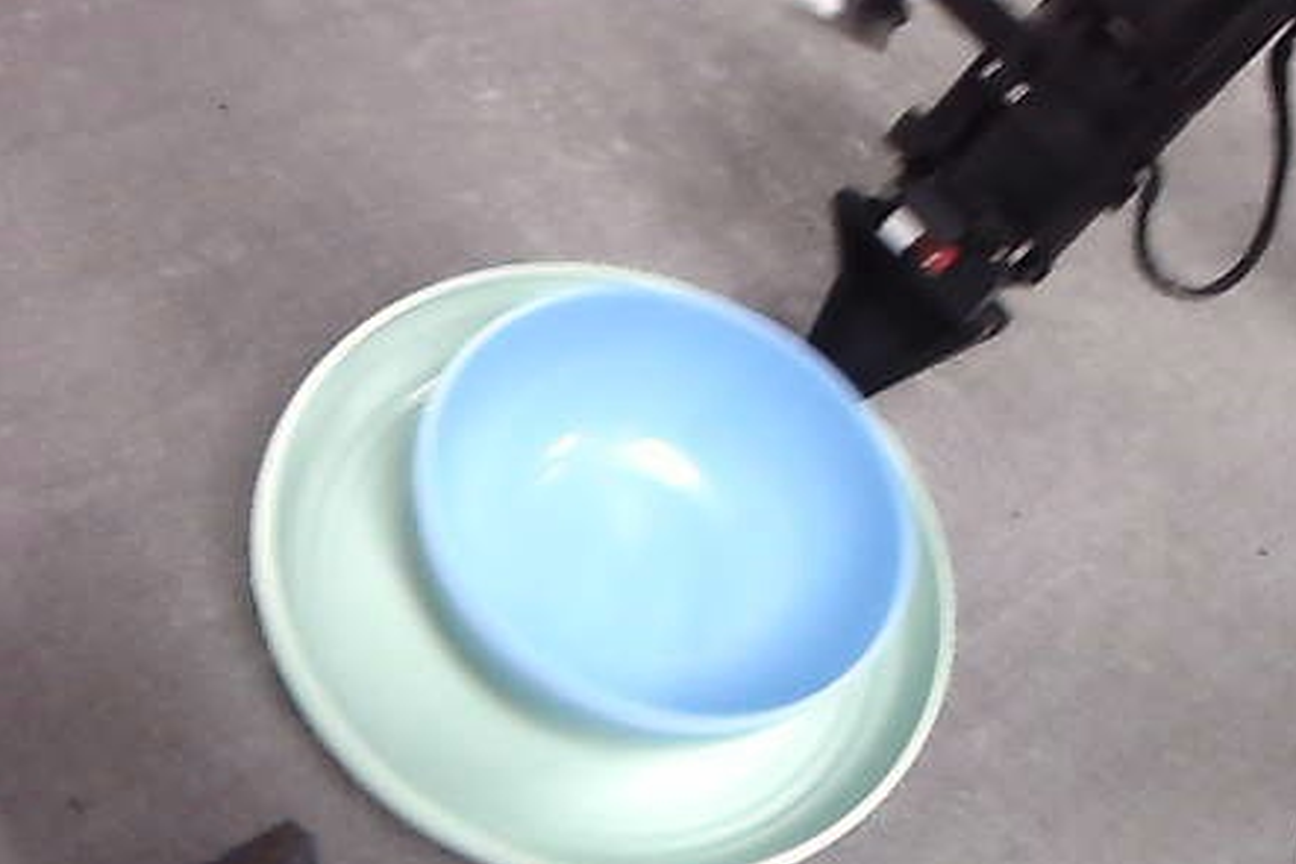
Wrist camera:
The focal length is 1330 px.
width of the blue bowl @ (665, 515) in scene:
5.7 inches
the blue bowl @ (665, 515) range from camera:
16.8 inches
estimated 3D distance, the green plate @ (542, 797) to the blue bowl @ (665, 515):
4.0 inches
the green plate @ (542, 797) depth:
14.6 inches
